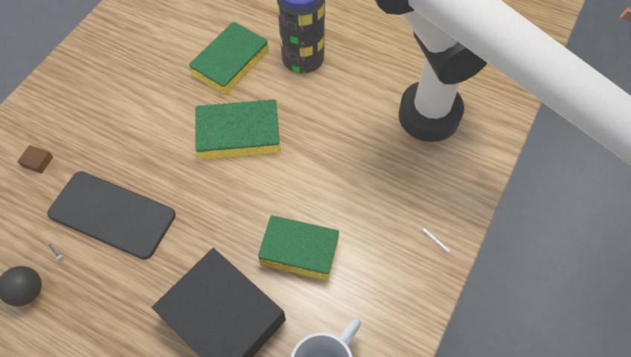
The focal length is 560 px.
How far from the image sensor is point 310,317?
0.67m

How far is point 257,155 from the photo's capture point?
77.6cm

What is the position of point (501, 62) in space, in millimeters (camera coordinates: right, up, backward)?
(175, 109, -525)

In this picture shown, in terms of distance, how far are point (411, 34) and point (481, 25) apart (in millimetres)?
380

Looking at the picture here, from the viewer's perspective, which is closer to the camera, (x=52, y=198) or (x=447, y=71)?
(x=447, y=71)

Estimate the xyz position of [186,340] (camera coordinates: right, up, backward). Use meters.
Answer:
(-0.142, -0.178, -0.613)

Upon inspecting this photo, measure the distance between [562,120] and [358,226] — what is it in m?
1.06

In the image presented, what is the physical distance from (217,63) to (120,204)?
0.25 m

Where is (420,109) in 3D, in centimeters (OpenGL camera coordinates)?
(14.3, 9.4, -75.8)

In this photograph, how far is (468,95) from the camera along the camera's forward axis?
0.82m

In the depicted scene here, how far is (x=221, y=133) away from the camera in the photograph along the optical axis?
2.498 feet

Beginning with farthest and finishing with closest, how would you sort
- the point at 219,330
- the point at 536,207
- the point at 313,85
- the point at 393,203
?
the point at 536,207 > the point at 313,85 > the point at 393,203 > the point at 219,330

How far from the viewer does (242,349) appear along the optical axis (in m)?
0.61

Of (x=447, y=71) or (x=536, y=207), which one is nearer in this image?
(x=447, y=71)

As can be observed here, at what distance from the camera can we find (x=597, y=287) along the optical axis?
1.33m

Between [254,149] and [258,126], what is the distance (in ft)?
0.11

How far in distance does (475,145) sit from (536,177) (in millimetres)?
775

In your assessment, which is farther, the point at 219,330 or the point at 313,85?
the point at 313,85

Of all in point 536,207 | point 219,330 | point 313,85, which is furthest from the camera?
point 536,207

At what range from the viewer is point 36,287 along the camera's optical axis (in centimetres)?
65.8

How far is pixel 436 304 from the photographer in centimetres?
67.5

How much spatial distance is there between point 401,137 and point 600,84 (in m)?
0.31

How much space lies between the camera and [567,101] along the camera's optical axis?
526 millimetres
